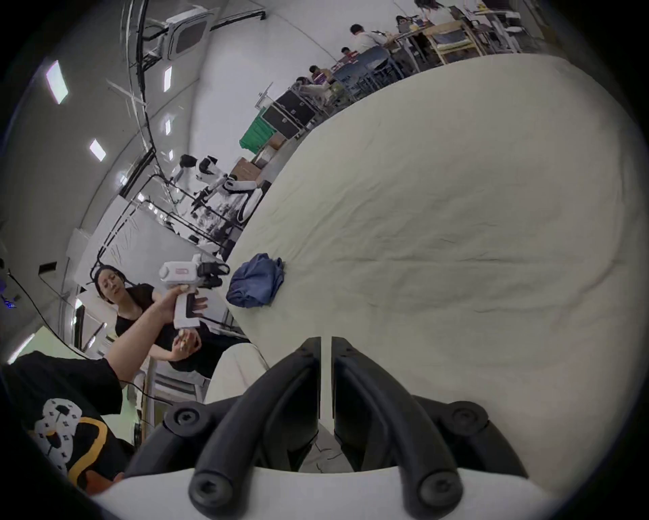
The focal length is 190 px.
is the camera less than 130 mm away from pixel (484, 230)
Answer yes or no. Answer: no
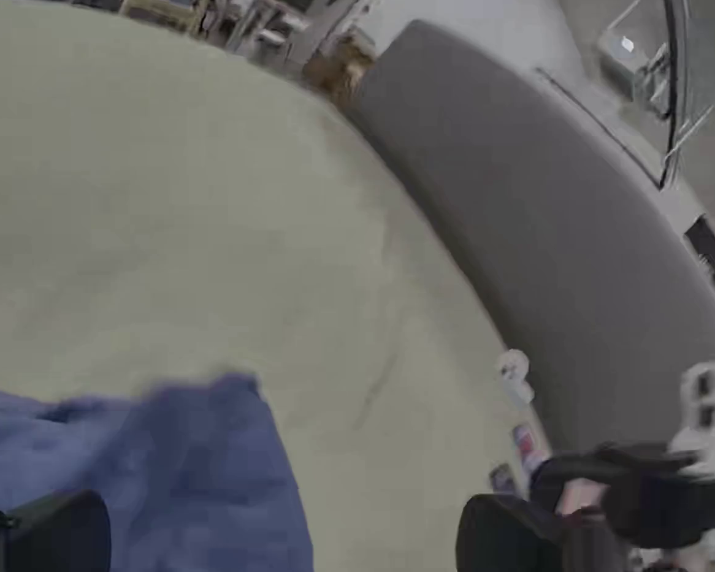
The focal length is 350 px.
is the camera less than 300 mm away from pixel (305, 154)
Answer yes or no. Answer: no
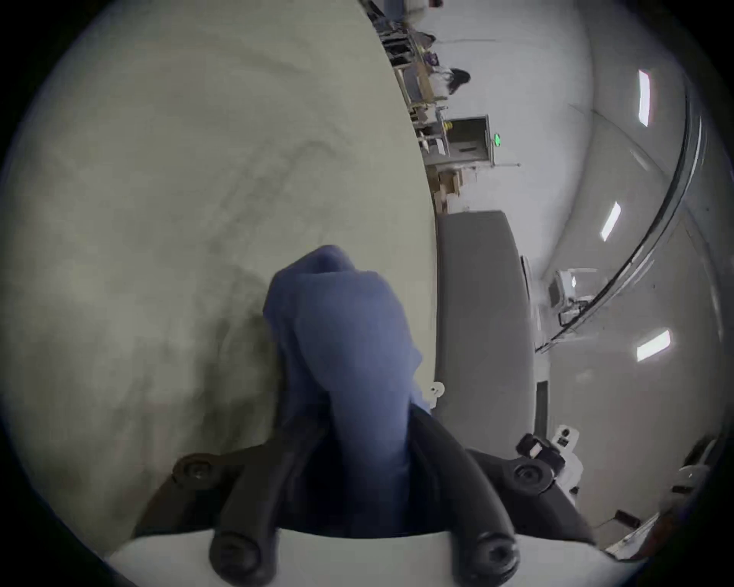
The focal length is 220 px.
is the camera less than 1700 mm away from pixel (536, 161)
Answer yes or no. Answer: no
